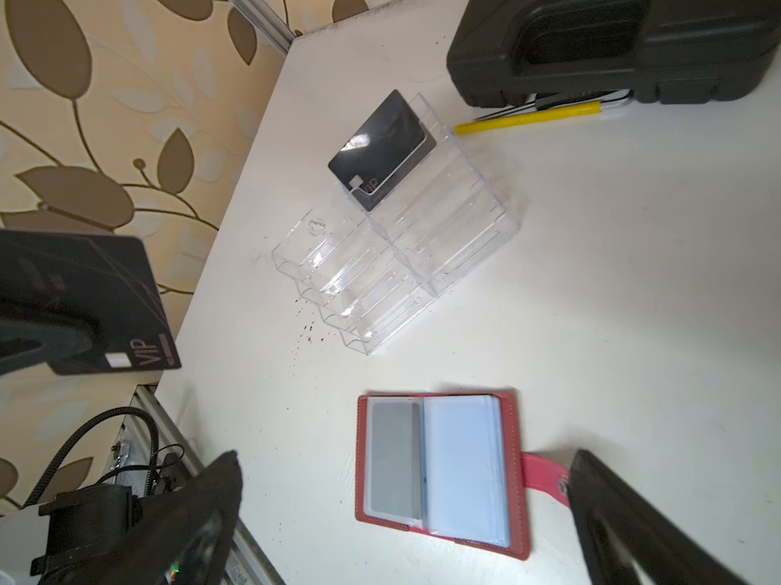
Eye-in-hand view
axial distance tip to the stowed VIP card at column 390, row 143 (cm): 24.4
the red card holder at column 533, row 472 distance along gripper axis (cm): 9.3
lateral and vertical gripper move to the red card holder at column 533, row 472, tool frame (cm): 9.5 to the right / 12.8 down
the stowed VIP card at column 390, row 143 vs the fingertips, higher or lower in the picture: higher
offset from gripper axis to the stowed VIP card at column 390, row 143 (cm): 1.0 to the left / 6.5 up
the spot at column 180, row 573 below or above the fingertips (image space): below
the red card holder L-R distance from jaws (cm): 9.5 to the right
